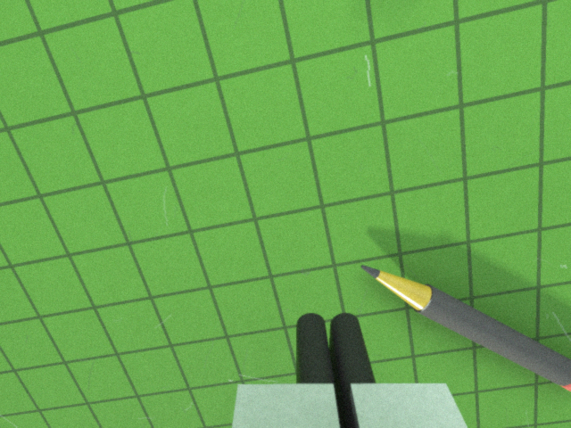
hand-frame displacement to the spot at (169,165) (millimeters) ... left 45, up 34, forward 41
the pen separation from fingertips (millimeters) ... 62
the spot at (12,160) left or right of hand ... left
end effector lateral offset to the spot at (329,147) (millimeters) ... right 3
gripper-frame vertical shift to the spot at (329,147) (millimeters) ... up 40
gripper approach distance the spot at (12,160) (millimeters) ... 43
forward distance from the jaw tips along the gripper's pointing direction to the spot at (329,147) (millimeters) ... 39
